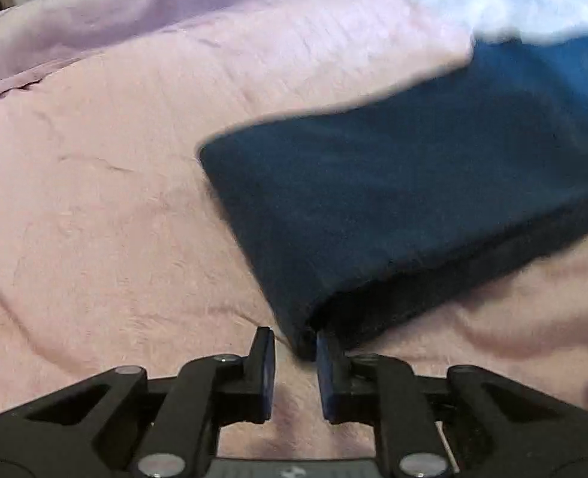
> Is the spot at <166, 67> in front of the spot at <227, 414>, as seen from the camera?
Nope.
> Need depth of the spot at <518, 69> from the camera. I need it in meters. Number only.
0.336
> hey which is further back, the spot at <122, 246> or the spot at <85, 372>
spot at <122, 246>
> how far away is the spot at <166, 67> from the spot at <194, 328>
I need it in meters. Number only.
0.414
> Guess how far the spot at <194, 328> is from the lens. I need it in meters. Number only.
0.200
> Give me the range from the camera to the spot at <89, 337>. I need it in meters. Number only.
0.194
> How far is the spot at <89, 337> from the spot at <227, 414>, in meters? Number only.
0.133
